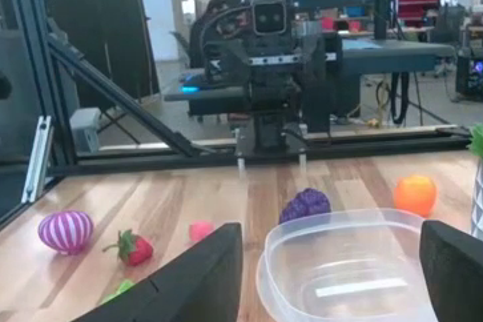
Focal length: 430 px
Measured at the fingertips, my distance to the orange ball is 446 mm.
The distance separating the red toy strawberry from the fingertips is 399 mm.
